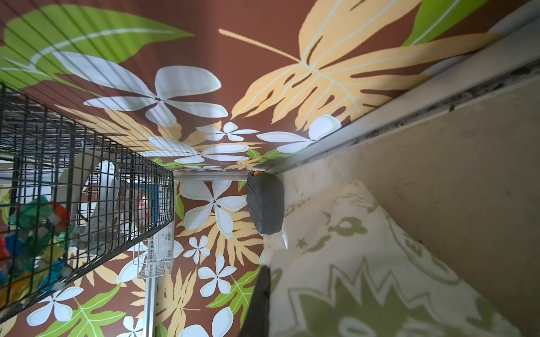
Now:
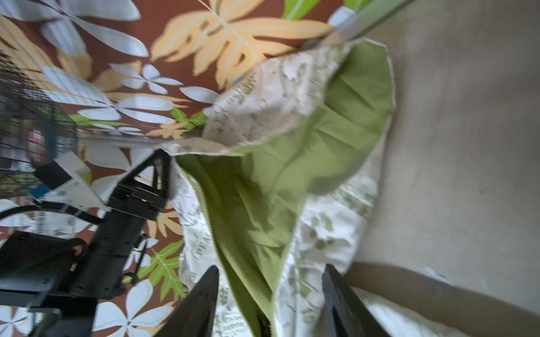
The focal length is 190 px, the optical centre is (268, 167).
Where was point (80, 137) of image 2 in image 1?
[176, 175]
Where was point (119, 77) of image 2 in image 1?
[204, 135]
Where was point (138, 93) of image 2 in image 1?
[218, 143]
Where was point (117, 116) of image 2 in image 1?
[202, 160]
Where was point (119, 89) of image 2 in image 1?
[203, 143]
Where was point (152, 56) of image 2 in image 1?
[232, 115]
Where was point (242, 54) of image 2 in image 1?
[331, 96]
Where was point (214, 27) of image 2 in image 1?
[301, 78]
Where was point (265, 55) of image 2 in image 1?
[362, 91]
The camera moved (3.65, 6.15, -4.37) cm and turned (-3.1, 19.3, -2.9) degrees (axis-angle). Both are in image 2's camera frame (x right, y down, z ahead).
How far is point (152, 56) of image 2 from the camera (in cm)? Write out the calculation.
Same point in image 1: (232, 115)
Lens distortion: small, but non-square pixels can throw off triangulation
Depth ≈ 25.8 cm
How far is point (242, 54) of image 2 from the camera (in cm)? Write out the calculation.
Same point in image 1: (331, 96)
Lens distortion: small, but non-square pixels can throw off triangulation
Depth ≈ 25.6 cm
